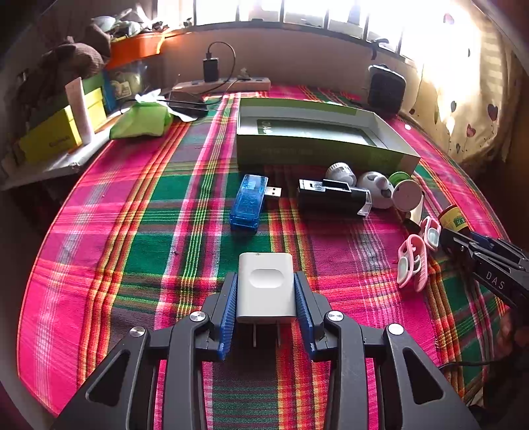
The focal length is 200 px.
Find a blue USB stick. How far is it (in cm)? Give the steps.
Position in the image: (245, 212)
Endpoints: (235, 199), (262, 205)
Apparent span = √((262 - 235)² + (205 - 199)²) = 28 px
Real span ≈ 2.1 cm
Distance = focal length · real span / apparent span = 200 · 2.1 / 28 = 15.0 cm
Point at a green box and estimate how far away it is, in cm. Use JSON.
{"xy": [364, 145], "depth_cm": 19.2}
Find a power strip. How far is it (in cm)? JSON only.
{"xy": [256, 84], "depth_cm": 42.4}
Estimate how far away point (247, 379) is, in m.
0.090
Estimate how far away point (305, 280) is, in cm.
10.6
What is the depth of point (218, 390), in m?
0.084
